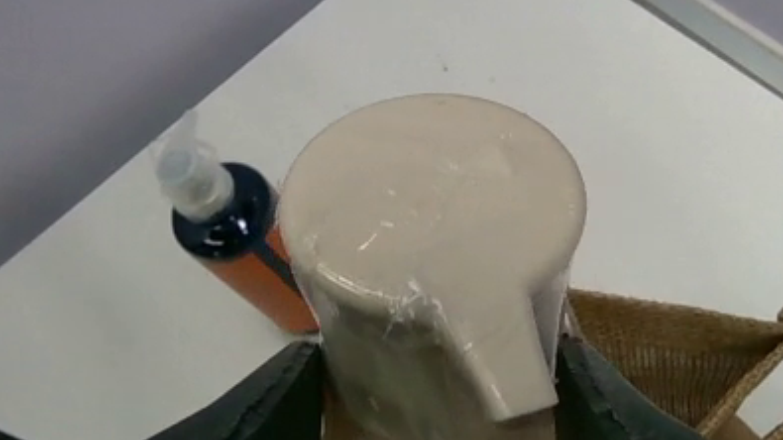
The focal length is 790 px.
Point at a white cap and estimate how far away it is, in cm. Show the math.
Position in the image: (197, 185)
Edges: (161, 185), (215, 155)
Size in pixels = sqrt((215 - 161)^2 + (185 - 155)^2) = 62 px
Real size ≈ 2.8 cm
Depth = focal length * real size / size in pixels = 790 * 2.8 / 62 = 35.7 cm
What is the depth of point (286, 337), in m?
0.51
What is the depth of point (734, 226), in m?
0.49
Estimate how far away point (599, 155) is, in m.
0.53
